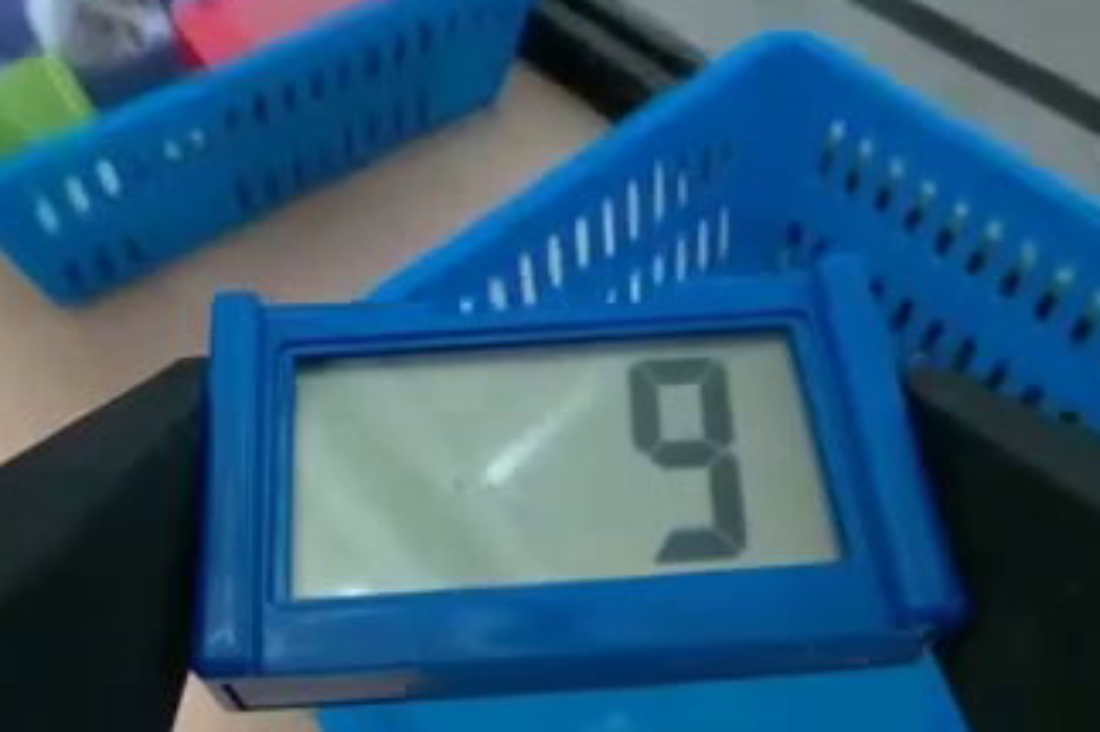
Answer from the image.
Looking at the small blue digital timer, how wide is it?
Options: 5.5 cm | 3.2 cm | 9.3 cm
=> 3.2 cm
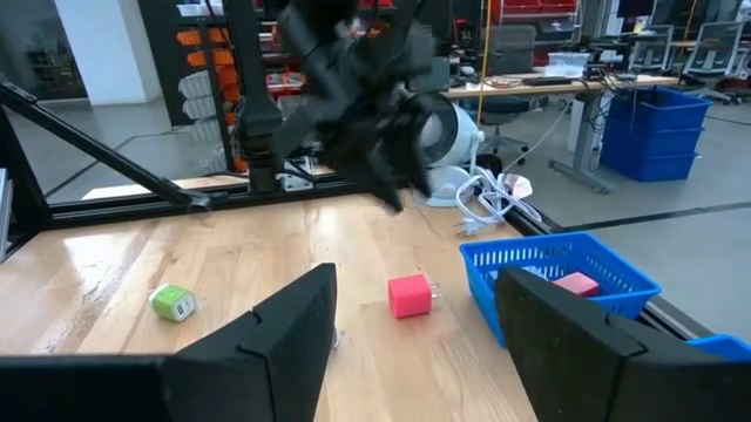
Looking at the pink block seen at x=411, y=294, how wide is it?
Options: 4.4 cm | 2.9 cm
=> 4.4 cm
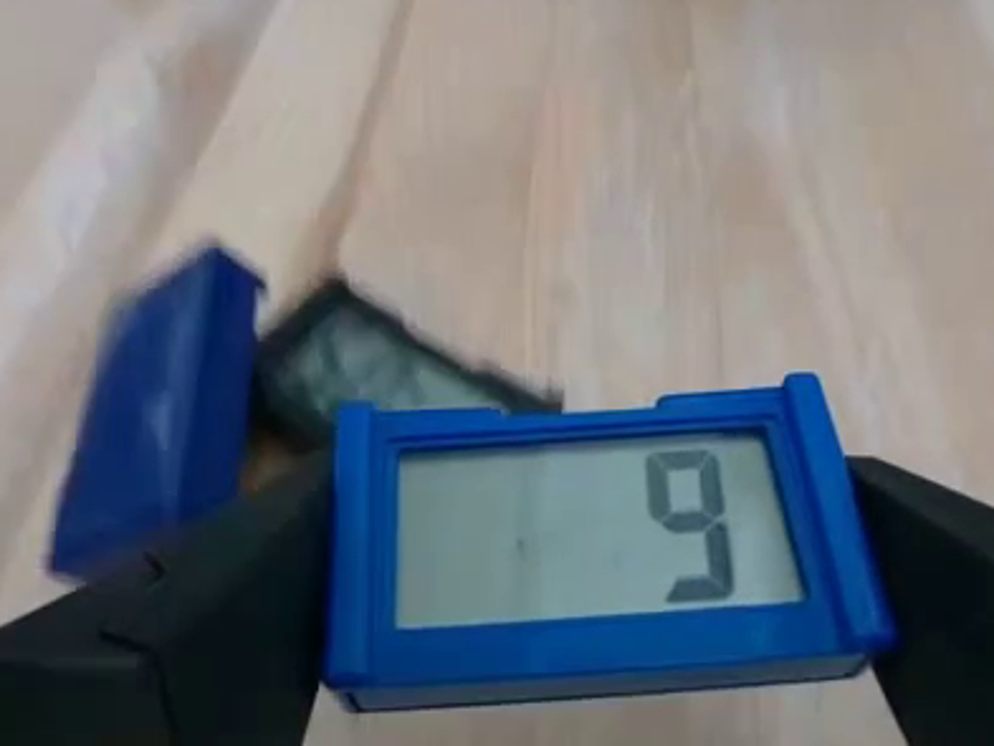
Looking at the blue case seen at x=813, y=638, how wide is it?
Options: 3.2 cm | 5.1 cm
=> 3.2 cm
